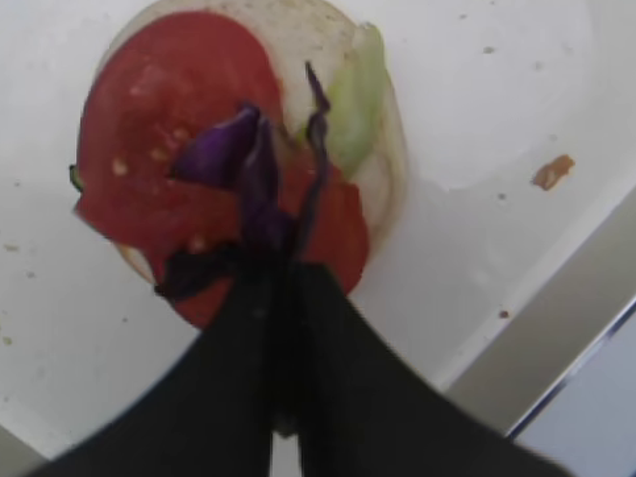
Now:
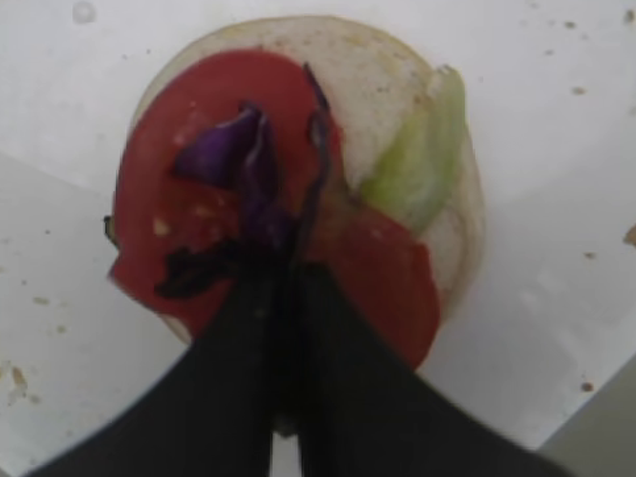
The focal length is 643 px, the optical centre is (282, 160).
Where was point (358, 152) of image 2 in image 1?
[296, 103]
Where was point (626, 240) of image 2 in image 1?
[532, 182]
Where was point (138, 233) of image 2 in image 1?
[100, 173]
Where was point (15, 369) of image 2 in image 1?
out of view
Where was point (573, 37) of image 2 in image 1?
[483, 3]
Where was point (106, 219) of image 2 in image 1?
[71, 167]
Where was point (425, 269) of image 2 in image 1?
[356, 205]
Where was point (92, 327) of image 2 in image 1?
[60, 271]
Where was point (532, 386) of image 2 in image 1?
[456, 314]
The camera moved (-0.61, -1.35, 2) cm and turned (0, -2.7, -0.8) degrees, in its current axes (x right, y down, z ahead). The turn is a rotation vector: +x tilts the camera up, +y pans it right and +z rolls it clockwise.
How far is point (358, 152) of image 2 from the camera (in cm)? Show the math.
Match in image 1: (296, 103)
Lens distortion: small
Corrected for the turn = (296, 103) rotated by (0, 2.7, 0.8) degrees = (327, 103)
Shift in y = 103 − 152 = -49 px
Pixels from centre = 103 − 160 = -57 px
Depth = (focal length × move down − pixels from centre × move ahead) / shift = (643 × (-1.35) − (-57) × 2) / (-49) = (-868.05 − (-114)) / (-49) = -754.05 / (-49) = 15.4 cm
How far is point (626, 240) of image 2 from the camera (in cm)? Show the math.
Match in image 1: (532, 182)
Lens distortion: small
Corrected for the turn = (532, 182) rotated by (0, 2.7, 0.8) degrees = (567, 186)
Shift in x = 567 − 626 = -59 px
Pixels from centre = 567 − 282 = 285 px
Depth = (focal length × move right − pixels from centre × move ahead) / shift = (643 × (-0.61) − 285 × 2) / (-59) = (-392.23 − 570) / (-59) = -962.23 / (-59) = 16.3 cm
